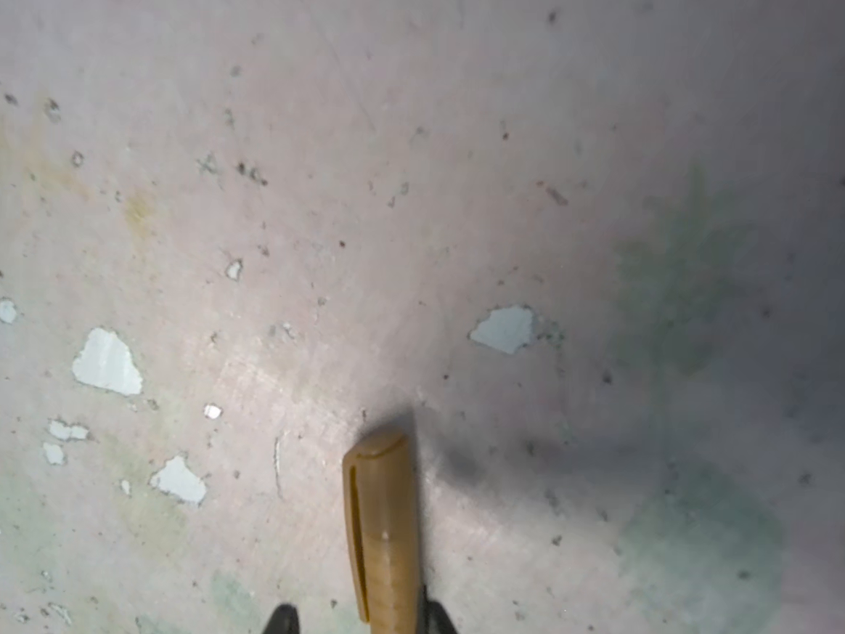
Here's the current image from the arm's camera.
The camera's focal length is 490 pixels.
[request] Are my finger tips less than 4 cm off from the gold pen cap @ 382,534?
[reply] yes
